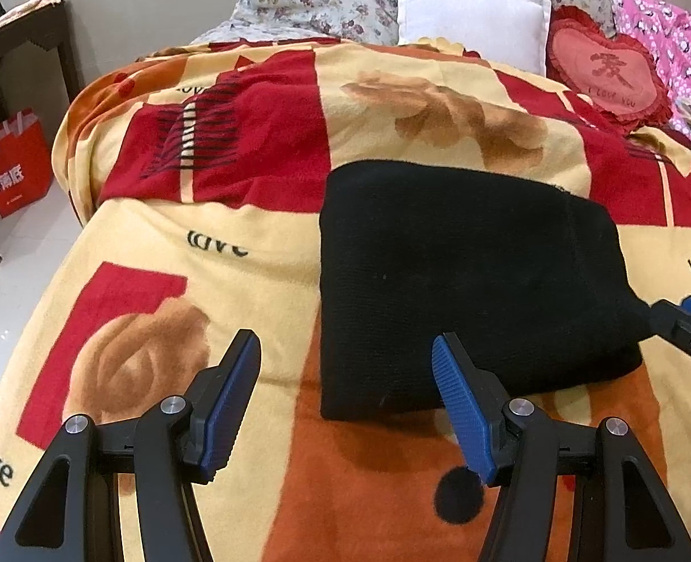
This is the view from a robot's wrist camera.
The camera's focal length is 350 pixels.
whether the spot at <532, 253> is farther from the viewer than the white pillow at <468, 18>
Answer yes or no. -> no
